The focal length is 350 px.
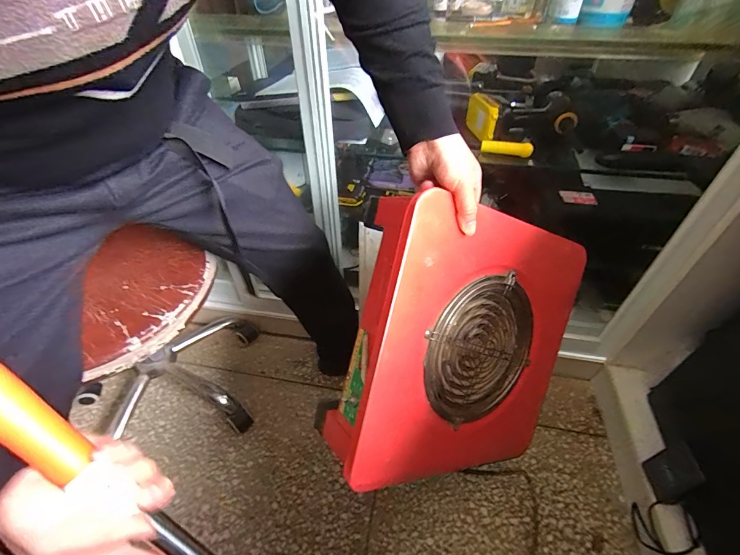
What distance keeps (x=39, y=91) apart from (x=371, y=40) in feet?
0.942

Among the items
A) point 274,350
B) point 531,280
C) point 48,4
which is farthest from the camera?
point 274,350

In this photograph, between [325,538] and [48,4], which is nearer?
[48,4]

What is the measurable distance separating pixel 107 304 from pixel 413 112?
1.843ft

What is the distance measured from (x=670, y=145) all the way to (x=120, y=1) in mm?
928

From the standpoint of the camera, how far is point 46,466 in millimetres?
257

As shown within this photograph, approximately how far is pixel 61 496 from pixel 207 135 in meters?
0.419

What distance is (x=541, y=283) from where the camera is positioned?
548mm

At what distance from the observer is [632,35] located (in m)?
0.615

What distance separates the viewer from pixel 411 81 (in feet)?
1.203

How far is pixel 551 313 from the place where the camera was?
572 millimetres

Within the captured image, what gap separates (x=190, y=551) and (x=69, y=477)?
0.122 m

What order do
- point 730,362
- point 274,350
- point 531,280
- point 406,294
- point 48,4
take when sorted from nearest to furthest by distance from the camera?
point 48,4, point 406,294, point 531,280, point 730,362, point 274,350

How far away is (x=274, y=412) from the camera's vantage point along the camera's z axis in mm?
891

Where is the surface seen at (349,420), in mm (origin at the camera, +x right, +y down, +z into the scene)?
(-28, 189, 460)

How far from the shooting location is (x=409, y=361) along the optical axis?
1.436 feet

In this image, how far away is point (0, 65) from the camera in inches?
7.27

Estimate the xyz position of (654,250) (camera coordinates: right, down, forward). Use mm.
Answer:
(589, -56, 720)

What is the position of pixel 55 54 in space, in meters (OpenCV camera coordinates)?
(-0.177, -0.125, 0.196)

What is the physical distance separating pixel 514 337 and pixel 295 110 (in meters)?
0.601

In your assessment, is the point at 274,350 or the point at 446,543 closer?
the point at 446,543

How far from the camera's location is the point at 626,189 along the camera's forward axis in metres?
0.728

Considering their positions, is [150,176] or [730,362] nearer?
[150,176]
